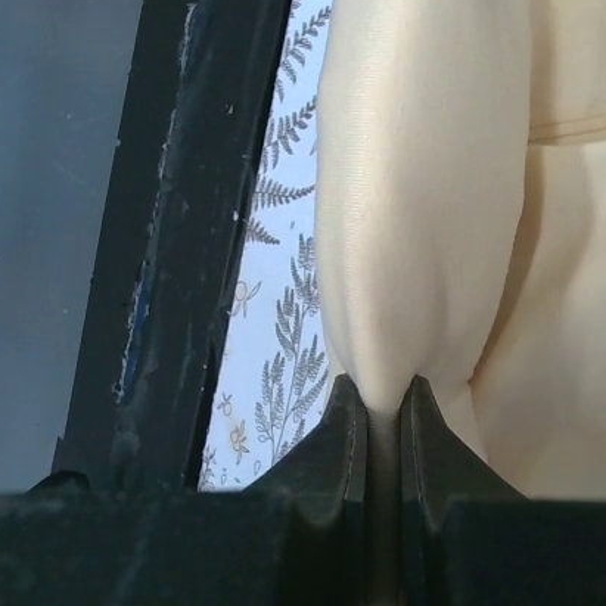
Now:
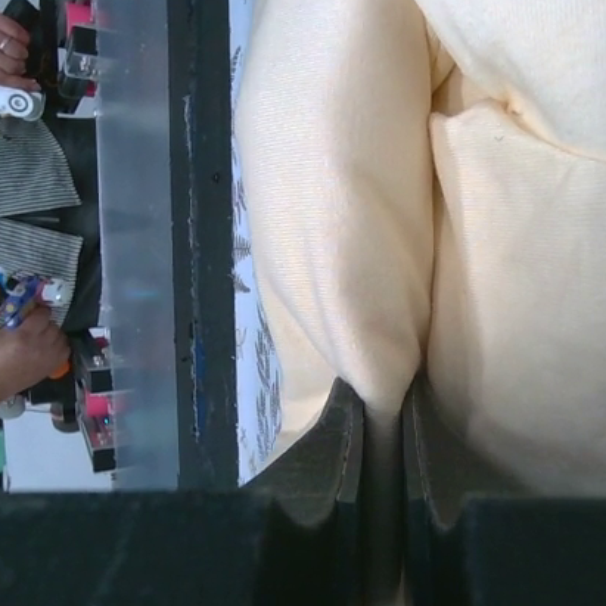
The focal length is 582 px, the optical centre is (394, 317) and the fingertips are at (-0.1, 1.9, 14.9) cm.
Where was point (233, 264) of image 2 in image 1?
[249, 209]
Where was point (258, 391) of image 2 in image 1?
[272, 355]
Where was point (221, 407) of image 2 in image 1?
[173, 367]
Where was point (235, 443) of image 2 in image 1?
[206, 408]
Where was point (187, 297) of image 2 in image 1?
[143, 233]
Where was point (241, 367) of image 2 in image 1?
[238, 325]
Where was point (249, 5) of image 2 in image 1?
out of view
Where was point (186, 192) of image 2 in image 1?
[164, 113]
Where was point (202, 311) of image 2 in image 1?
[160, 254]
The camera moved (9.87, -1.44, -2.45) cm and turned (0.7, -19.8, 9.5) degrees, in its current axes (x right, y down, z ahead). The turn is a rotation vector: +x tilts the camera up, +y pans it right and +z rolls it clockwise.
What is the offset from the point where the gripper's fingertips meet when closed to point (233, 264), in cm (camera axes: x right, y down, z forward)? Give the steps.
In image 1: (249, 209)
Lens distortion: small
Corrected for the turn = (249, 209) rotated by (-0.7, 19.8, -9.5) degrees = (438, 228)
Shift in x = 438 − 233 = 205 px
Pixels from centre = 438 − 394 = 44 px
Depth = (focal length × move right − pixels from centre × move ahead) / shift = (582 × 9.87 − 44 × (-2.45)) / 205 = (5744.34 − (-107.8)) / 205 = 5852.14 / 205 = 28.5 cm
Right of the camera = (x − centre x) × depth / focal length = (233 − 394) × 28.5 / 582 = -7.9 cm
Down from the camera = (y − centre y) × depth / focal length = (264 − 317) × 28.5 / 582 = -2.6 cm
From the fingertips = (right, down, depth) − fingertips = (-7.9, -2.6, 28.5) − (-0.1, 1.9, 14.9) = (-7.8, -4.5, 13.6) cm
Between the fingers? no
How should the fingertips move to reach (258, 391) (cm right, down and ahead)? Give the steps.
In image 1: (272, 355)
Lens distortion: small
Corrected for the turn = (272, 355) rotated by (-0.7, 19.8, -9.5) degrees = (483, 365)
Shift in x = 483 − 258 = 225 px
Pixels from centre = 483 − 394 = 89 px
Depth = (focal length × move right − pixels from centre × move ahead) / shift = (582 × 9.87 − 89 × (-2.45)) / 225 = (5744.34 − (-218.05)) / 225 = 5962.39 / 225 = 26.5 cm
Right of the camera = (x − centre x) × depth / focal length = (258 − 394) × 26.5 / 582 = -6.2 cm
Down from the camera = (y − centre y) × depth / focal length = (391 − 317) × 26.5 / 582 = 3.4 cm
From the fingertips = (right, down, depth) − fingertips = (-6.2, 3.4, 26.5) − (-0.1, 1.9, 14.9) = (-6.1, 1.5, 11.6) cm
Between the fingers? no
